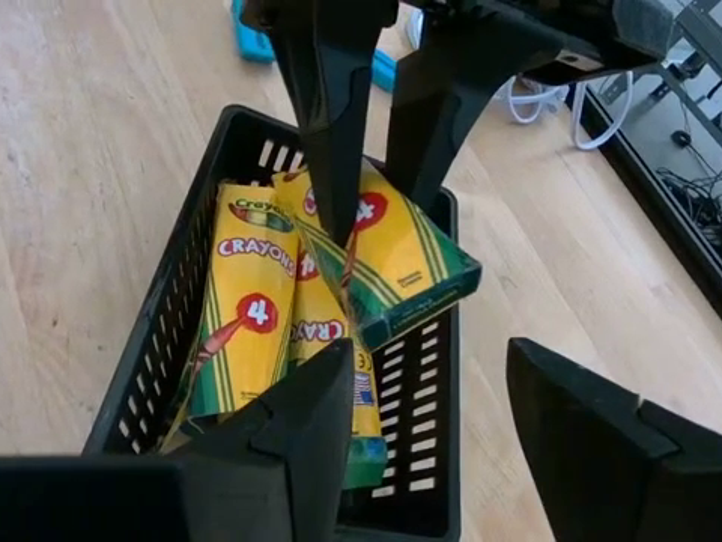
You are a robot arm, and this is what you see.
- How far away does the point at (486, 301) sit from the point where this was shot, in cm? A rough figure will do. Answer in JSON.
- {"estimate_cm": 29}
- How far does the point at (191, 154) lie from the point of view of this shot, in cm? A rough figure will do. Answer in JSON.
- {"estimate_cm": 25}
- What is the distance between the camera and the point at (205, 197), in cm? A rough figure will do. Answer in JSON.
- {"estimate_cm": 19}
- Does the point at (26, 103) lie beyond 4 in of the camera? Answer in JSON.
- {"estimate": true}
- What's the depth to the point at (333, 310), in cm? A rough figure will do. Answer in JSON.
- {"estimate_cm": 18}
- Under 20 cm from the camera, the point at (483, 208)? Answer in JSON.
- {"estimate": false}
